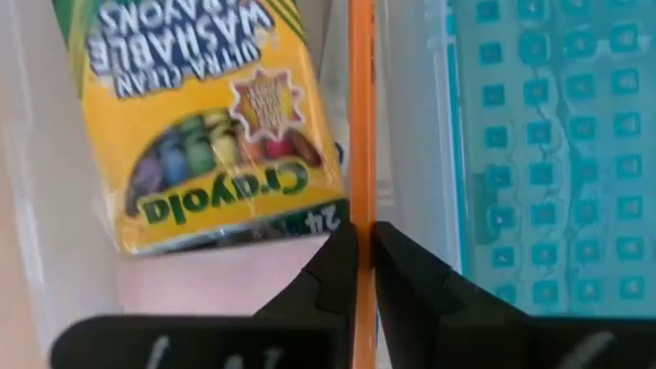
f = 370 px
the spot at pixel (295, 17) camera distance:
10.8 centimeters
camera-to-spot at pixel (397, 45) distance:
14.0 centimeters
the spot at pixel (295, 17) to the spot at pixel (411, 136) straight line:
6.4 centimeters
depth to the spot at pixel (411, 136):
14.5 centimeters
